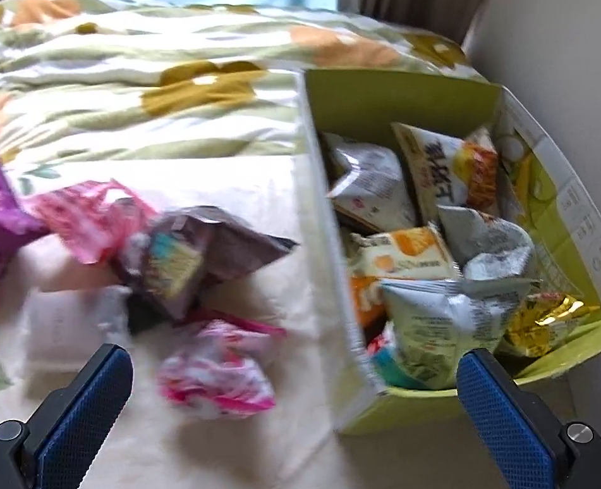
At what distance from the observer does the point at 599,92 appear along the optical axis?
0.712 metres

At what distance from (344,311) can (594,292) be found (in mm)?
248

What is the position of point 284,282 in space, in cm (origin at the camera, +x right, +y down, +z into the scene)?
(-1.5, 3.4, 34.9)

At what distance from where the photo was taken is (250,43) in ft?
2.945

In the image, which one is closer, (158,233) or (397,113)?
(158,233)

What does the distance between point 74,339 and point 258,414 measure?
15.3 centimetres

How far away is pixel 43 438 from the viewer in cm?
6.3

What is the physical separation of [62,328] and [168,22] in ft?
3.282

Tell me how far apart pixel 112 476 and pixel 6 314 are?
0.180m

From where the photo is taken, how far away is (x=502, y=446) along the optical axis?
0.080 m

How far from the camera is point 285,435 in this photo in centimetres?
26.9

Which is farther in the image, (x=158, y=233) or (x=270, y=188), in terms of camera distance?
(x=270, y=188)

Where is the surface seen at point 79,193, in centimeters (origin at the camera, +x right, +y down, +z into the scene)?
(-19.1, -4.4, 29.7)

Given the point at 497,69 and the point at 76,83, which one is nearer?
the point at 76,83

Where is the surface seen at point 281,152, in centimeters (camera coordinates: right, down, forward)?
(-3.4, -16.9, 69.8)

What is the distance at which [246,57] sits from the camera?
2.836 feet

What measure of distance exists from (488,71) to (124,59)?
1.175 meters

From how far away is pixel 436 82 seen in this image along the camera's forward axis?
0.378m

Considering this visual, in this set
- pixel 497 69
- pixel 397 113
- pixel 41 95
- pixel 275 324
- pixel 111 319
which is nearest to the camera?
pixel 111 319

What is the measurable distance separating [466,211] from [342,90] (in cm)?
16.8

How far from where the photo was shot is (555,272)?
0.324 metres

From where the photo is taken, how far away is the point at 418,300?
0.721ft

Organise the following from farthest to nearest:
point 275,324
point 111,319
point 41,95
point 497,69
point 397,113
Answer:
1. point 497,69
2. point 41,95
3. point 397,113
4. point 275,324
5. point 111,319
